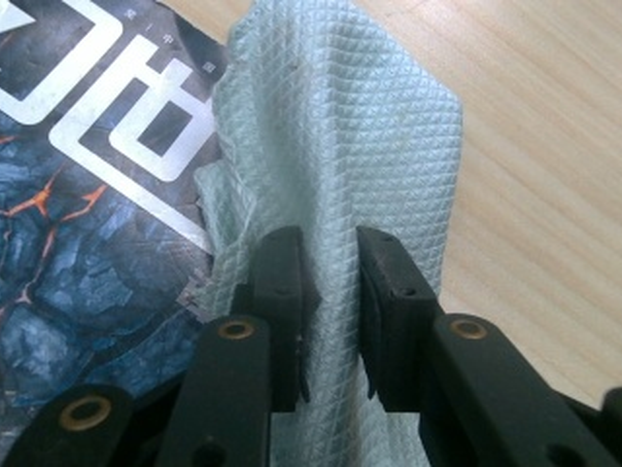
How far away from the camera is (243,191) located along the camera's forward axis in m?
0.098

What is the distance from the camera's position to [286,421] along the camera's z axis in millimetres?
85

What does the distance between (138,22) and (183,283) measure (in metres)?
0.081

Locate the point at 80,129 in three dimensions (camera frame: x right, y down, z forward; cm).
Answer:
(-6.2, -2.8, 11.0)

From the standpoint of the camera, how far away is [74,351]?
0.099 meters

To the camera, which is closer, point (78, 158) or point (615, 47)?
point (78, 158)

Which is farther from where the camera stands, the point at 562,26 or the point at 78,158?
the point at 562,26

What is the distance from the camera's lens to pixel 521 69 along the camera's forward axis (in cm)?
16.2

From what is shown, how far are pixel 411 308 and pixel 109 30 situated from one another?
11.3 cm

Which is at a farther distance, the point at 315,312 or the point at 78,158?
the point at 78,158

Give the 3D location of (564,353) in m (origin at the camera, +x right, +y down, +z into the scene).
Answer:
(0.081, 0.038, 0.139)

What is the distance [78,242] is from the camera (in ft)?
0.342

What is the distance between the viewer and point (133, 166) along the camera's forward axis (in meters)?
0.112

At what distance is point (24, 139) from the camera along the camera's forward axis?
106 millimetres

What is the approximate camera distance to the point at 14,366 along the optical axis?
96 mm

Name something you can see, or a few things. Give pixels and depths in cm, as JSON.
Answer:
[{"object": "magazine", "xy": [22, 244], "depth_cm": 10.1}, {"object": "pale mint cloth", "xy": [343, 146], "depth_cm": 9.8}]

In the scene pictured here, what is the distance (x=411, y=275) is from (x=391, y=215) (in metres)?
0.030

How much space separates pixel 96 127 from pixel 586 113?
17.1cm
